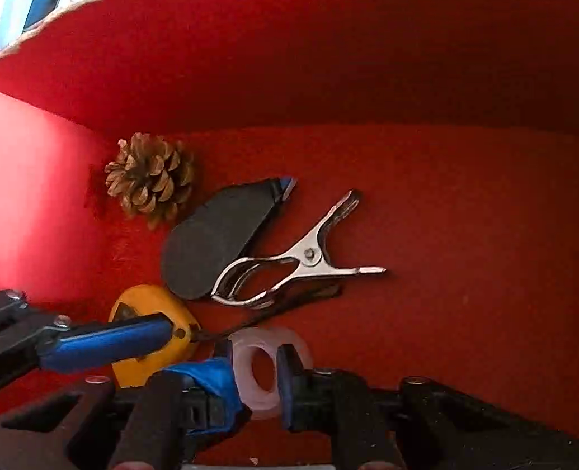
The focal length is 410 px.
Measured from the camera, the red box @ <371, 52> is 13.2 cm away.
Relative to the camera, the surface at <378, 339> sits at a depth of 17.3 cm.
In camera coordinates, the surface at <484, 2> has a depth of 9.2 cm.
